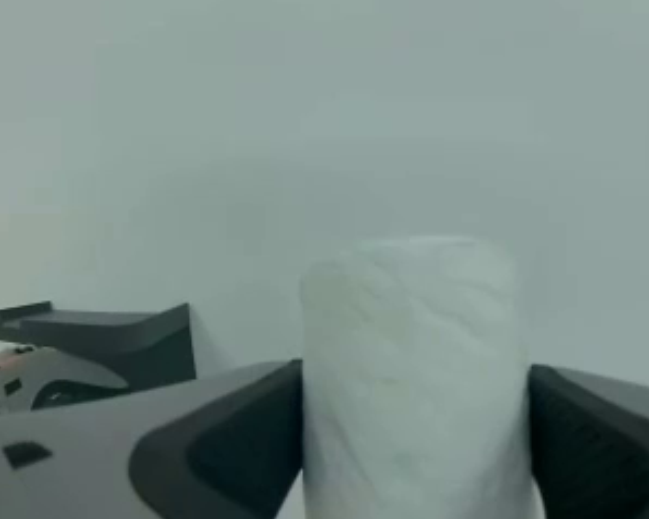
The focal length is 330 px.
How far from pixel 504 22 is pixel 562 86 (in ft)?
0.317

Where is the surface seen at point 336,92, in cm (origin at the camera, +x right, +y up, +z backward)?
(0.6, 16.2, -29.8)

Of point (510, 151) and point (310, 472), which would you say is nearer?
point (310, 472)

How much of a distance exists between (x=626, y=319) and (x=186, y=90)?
1.745 feet

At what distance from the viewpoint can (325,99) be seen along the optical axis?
30.0cm

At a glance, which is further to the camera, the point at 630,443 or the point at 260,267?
the point at 260,267

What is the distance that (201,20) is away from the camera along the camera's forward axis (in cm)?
30.9

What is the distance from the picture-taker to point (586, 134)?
0.254 m

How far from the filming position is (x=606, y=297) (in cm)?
26.4

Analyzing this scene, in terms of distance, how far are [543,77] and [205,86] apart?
355 mm

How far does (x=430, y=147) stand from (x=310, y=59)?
152mm

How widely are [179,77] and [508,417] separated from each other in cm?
38.7

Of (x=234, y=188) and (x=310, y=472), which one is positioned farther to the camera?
(x=234, y=188)

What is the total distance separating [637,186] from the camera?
9.81 inches

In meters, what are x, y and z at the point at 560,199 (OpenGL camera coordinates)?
(0.231, 0.054, -0.265)

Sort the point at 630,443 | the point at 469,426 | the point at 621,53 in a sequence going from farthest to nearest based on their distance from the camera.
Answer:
the point at 621,53, the point at 469,426, the point at 630,443

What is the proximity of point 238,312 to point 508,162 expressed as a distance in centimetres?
29.5

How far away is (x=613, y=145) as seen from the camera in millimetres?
250

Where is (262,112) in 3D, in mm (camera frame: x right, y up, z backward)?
(-66, 141, -307)

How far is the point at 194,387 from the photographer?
0.252 ft

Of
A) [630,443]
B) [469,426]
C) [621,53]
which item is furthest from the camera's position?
[621,53]

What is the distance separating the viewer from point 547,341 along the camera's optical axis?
0.905 ft

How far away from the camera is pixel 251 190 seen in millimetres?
311
